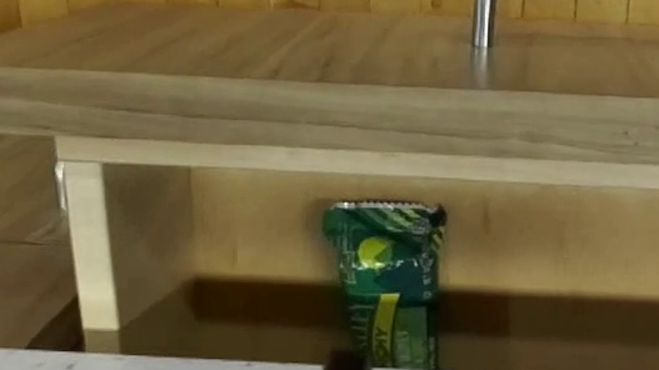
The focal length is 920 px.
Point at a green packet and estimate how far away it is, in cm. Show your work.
Position in the image: (384, 233)
Edge pixels: (339, 281), (437, 286)
Apparent size = sqrt((437 - 339)^2 + (286 - 281)^2) = 98 px
Real size ≈ 4.0 cm
Distance = focal length * real size / apparent size = 920 * 4.0 / 98 = 37.6 cm
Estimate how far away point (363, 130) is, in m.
0.274
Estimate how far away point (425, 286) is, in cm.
38.1
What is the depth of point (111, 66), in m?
0.282
